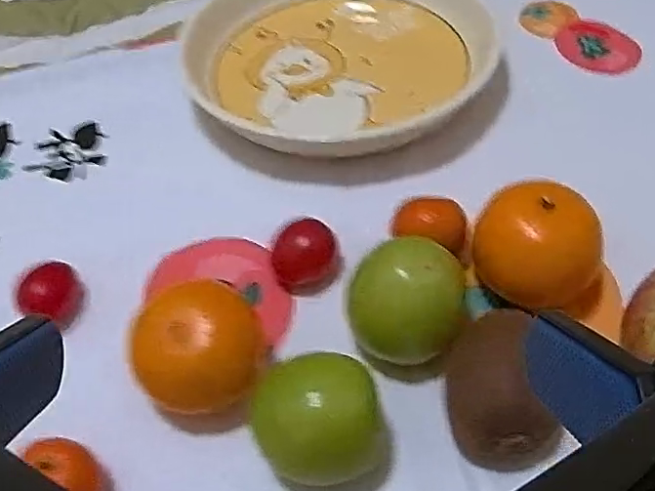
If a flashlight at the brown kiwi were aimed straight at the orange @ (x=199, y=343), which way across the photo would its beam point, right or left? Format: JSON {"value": "left"}
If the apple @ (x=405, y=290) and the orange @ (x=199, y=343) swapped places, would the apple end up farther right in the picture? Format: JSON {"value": "no"}
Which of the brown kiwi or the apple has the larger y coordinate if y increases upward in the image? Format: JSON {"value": "the apple"}
